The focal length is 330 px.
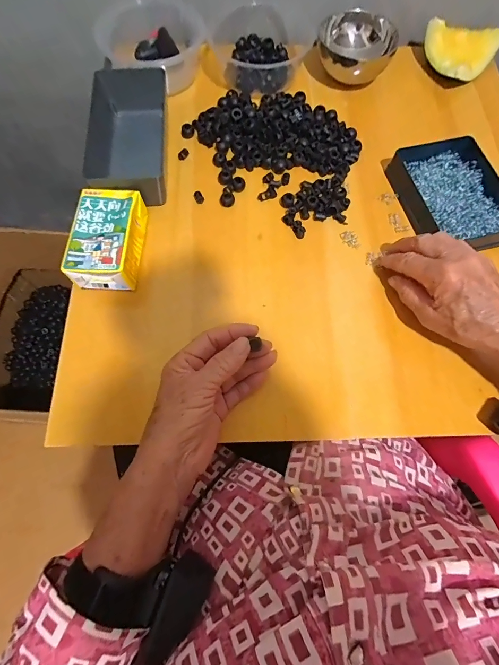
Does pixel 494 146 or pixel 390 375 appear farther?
pixel 494 146

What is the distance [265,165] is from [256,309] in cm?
20.3

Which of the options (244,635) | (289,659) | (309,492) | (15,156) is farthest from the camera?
(15,156)

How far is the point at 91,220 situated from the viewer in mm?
357

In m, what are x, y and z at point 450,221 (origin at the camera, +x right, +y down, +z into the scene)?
(0.243, -0.134, 0.399)

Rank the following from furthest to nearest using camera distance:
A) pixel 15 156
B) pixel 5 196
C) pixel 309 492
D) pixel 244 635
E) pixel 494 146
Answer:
1. pixel 5 196
2. pixel 15 156
3. pixel 494 146
4. pixel 309 492
5. pixel 244 635

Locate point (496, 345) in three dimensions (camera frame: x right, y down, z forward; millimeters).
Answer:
(218, 11, 292)

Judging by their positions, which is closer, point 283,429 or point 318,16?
point 283,429

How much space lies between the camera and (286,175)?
42.6 centimetres

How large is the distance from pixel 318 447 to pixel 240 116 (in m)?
0.42

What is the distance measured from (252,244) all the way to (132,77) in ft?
0.91

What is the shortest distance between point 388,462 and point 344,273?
206mm

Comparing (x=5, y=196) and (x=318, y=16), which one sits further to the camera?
(x=5, y=196)

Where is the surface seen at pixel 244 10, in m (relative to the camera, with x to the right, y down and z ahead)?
(-0.007, -0.469, 0.482)

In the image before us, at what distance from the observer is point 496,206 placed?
399mm

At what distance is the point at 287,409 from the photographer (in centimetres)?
32.8

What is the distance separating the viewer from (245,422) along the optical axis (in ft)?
1.05

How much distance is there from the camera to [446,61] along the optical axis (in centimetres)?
48.5

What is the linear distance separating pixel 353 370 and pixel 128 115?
0.46 meters

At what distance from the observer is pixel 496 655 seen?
0.17m

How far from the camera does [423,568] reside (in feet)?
0.63

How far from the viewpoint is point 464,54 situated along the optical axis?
1.595 feet

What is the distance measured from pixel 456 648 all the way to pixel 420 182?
0.44 m
